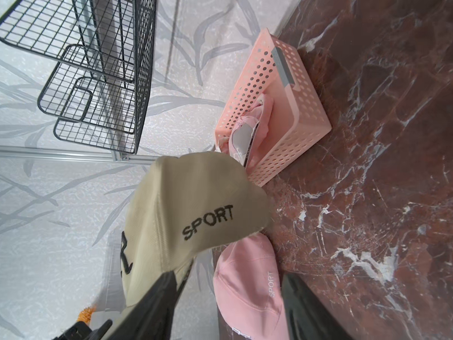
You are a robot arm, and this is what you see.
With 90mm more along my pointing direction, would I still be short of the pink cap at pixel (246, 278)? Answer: yes
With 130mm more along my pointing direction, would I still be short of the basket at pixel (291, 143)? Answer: yes
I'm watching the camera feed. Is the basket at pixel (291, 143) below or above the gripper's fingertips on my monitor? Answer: above
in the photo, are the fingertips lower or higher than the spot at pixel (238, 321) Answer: higher
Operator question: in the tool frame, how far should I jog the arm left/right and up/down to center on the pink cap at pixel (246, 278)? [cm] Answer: 3.6 right and 26.9 down
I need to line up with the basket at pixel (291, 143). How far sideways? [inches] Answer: 4.0 right
